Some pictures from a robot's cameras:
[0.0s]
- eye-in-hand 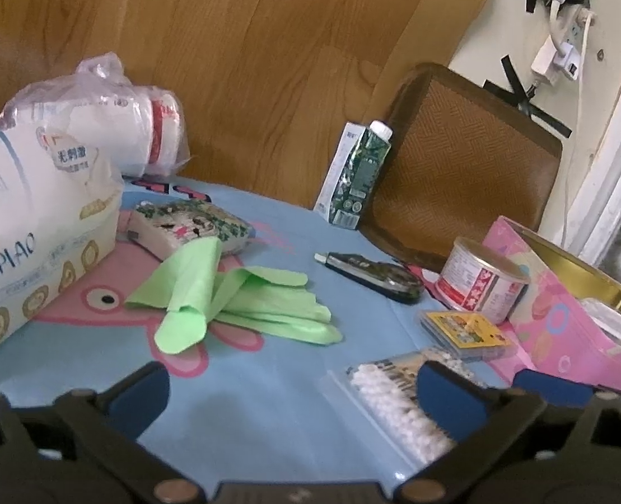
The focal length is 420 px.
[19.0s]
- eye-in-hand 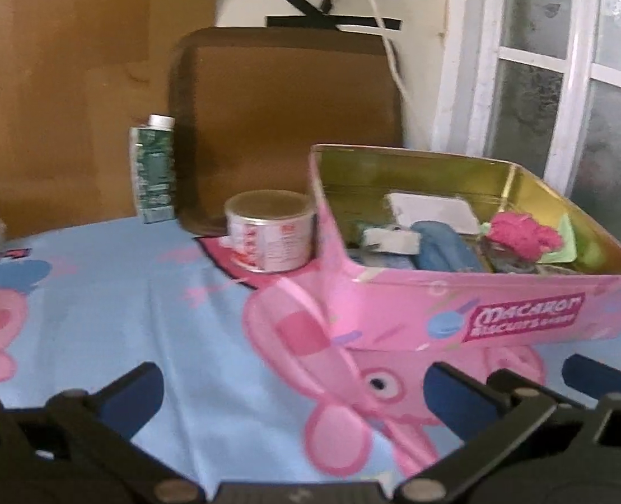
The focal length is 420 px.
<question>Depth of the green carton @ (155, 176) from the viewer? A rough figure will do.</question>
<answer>468 millimetres, roughly.</answer>
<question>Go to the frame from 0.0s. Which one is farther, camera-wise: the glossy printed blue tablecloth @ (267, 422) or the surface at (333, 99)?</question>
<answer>The surface at (333, 99).</answer>
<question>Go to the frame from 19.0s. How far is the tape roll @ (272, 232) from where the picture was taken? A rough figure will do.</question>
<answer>It's about 359 millimetres away.</answer>
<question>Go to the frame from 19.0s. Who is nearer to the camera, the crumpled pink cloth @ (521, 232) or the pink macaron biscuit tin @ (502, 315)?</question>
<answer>The pink macaron biscuit tin is the nearer one.</answer>
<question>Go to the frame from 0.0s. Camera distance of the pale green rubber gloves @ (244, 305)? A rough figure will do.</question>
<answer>I'd estimate 236 millimetres.</answer>
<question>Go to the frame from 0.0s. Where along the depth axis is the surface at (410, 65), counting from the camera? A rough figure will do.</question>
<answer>Looks like 484 millimetres.</answer>
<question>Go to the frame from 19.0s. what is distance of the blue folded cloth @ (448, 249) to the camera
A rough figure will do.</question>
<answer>I'd say 369 millimetres.</answer>
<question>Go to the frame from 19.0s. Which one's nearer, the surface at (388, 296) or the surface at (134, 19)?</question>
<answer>Closer: the surface at (388, 296)</answer>
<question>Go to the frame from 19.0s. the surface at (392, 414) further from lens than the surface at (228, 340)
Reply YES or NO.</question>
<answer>NO</answer>
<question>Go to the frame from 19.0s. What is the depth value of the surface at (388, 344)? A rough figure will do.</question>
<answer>The depth is 288 millimetres.</answer>
